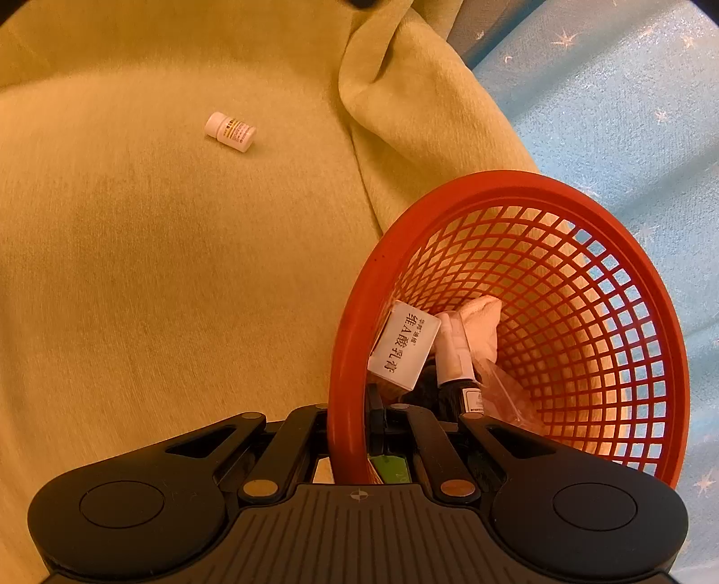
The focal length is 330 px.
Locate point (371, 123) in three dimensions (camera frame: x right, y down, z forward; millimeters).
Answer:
(25, -178, 268)

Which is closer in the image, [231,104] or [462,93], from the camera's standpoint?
[462,93]

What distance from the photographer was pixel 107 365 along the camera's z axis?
0.193 meters

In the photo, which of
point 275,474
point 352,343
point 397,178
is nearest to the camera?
point 275,474

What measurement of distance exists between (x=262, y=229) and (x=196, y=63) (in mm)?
224

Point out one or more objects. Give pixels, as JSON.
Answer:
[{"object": "spray bottle", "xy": [459, 360]}, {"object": "red mesh basket", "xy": [584, 252]}]

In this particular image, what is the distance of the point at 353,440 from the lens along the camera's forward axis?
0.280ft

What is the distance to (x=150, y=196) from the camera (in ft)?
0.747

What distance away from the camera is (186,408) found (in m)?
0.215

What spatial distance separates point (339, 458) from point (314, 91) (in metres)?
0.360

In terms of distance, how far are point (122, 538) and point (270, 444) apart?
0.140 ft

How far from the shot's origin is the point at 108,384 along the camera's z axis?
191 mm

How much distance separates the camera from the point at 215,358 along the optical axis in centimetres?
23.4

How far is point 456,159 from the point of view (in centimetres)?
20.7

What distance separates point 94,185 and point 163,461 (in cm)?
26.5

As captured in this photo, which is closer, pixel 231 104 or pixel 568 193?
pixel 568 193

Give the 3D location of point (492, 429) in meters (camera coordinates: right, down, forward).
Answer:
(0.038, 0.028, 0.075)

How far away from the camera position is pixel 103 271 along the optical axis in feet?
0.669
